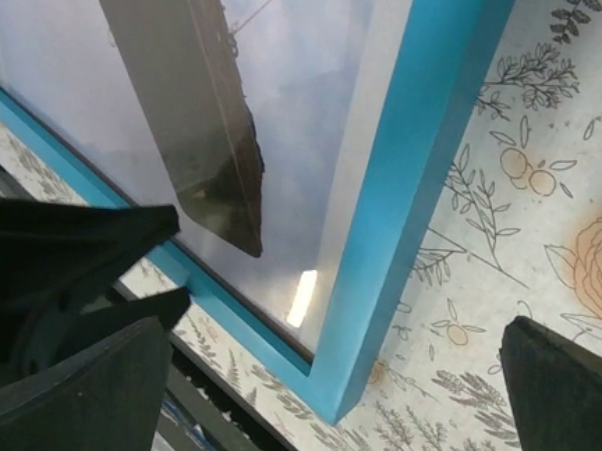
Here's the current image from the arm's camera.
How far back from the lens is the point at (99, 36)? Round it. 30 centimeters
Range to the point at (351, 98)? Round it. 20 centimeters
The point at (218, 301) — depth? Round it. 32 centimeters
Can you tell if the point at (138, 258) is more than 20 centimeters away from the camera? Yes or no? yes
